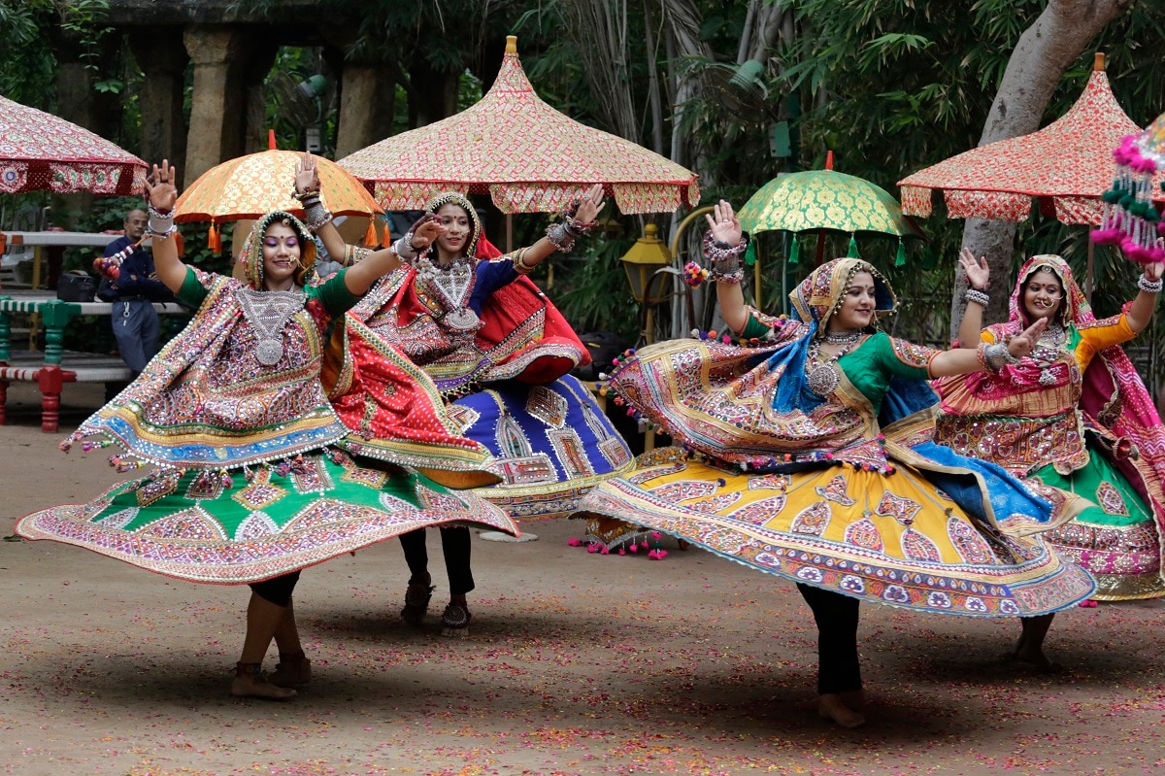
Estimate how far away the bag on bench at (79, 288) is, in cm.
1359.4
